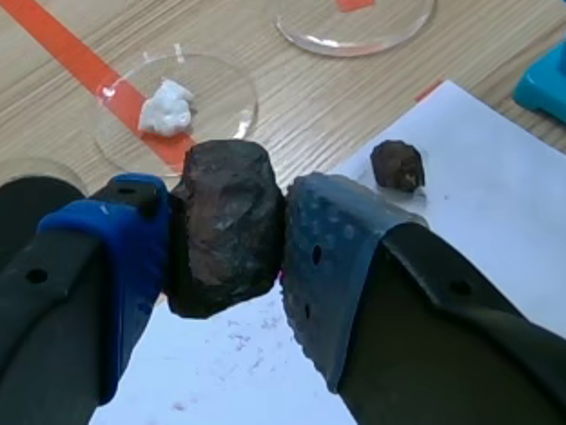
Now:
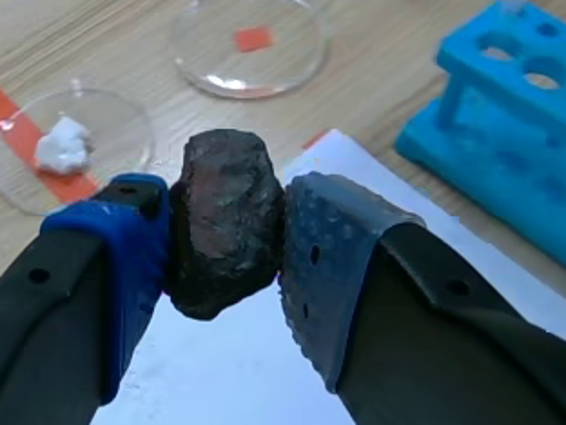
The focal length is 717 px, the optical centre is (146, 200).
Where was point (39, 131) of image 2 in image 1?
[141, 96]
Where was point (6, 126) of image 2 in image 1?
[108, 93]
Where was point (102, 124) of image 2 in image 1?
[205, 87]
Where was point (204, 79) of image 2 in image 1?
[305, 39]
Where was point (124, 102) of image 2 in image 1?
[225, 65]
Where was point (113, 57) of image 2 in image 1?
[212, 22]
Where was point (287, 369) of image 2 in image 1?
hidden
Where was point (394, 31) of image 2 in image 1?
out of view
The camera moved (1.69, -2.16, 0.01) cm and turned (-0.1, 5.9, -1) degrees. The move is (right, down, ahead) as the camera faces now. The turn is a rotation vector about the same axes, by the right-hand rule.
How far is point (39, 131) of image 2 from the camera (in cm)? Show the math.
Same point in image 1: (141, 96)
Lens distortion: small
Corrected for the turn = (141, 96) rotated by (0.1, -5.9, 1) degrees = (69, 93)
Shift in y = 93 - 131 = -38 px
Pixels from centre = 93 - 200 = -107 px
Depth = (focal length * move down - pixels from centre * move ahead) / shift = (717 * (-2.16) - (-107) * 0.01) / (-38) = (-1548.72 - (-1.07)) / (-38) = -1547.65 / (-38) = 40.7 cm
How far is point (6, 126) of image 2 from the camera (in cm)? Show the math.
Same point in image 1: (108, 93)
Lens distortion: small
Corrected for the turn = (108, 93) rotated by (0.1, -5.9, 1) degrees = (35, 89)
Shift in y = 89 - 126 = -37 px
Pixels from centre = 89 - 200 = -111 px
Depth = (focal length * move down - pixels from centre * move ahead) / shift = (717 * (-2.16) - (-111) * 0.01) / (-37) = (-1548.72 - (-1.11)) / (-37) = -1547.61 / (-37) = 41.8 cm
